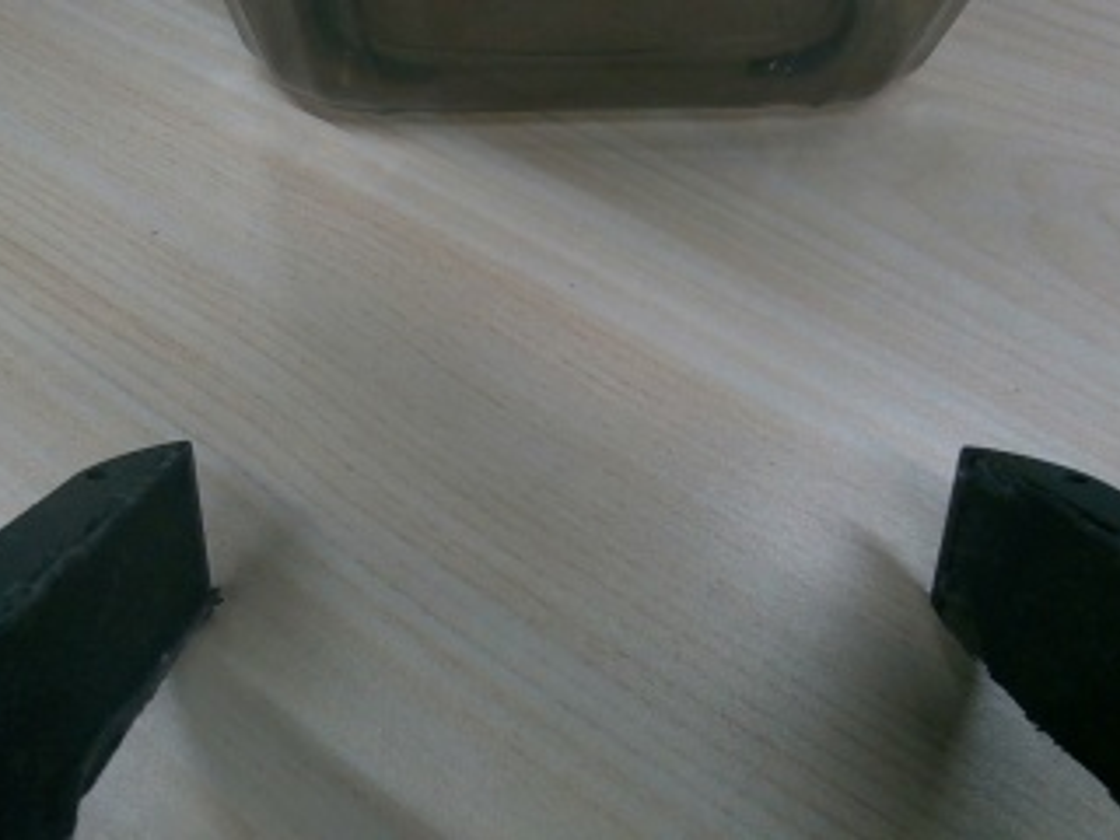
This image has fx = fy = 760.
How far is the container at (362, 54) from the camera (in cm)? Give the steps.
Physical span ≈ 12.3 cm
Edges: (267, 56), (922, 56)
Span in pixels = 922 − 267 = 655 px
Distance from the camera = focal length × physical span ÷ span in pixels = 760 × 12.3 ÷ 655 = 14.3 cm
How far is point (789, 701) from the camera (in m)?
0.092
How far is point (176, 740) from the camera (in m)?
0.090
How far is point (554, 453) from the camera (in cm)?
10.7
